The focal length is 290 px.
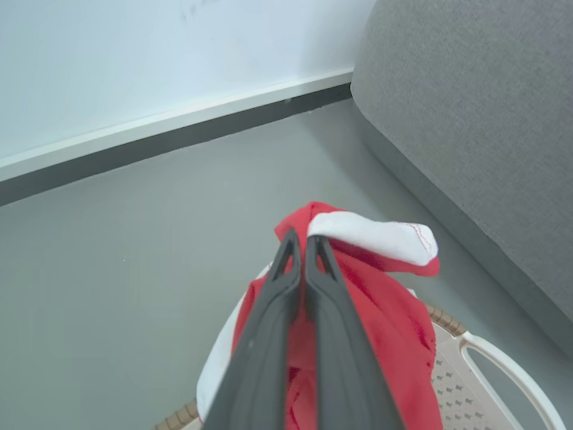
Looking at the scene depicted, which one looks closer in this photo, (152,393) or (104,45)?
(152,393)

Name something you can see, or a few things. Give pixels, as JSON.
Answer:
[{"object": "white band", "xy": [378, 239]}]

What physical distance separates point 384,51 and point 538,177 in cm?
22.4

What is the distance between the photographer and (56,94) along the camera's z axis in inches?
14.59

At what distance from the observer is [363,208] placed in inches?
17.93

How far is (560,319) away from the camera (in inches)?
10.99

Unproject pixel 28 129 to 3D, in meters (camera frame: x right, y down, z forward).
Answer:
(-0.337, -0.112, 0.385)

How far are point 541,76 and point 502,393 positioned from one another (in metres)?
0.358

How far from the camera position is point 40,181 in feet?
1.406

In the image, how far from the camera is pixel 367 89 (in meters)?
0.396

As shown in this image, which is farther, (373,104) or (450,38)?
(373,104)

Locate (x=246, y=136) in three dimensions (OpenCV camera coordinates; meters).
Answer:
(-0.071, -0.141, 0.532)

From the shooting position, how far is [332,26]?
490 millimetres

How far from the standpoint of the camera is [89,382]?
294 millimetres

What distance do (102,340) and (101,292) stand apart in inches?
2.29

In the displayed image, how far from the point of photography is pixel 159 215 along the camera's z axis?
0.422 metres

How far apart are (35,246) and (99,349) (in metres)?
0.172

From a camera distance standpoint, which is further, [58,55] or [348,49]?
[348,49]
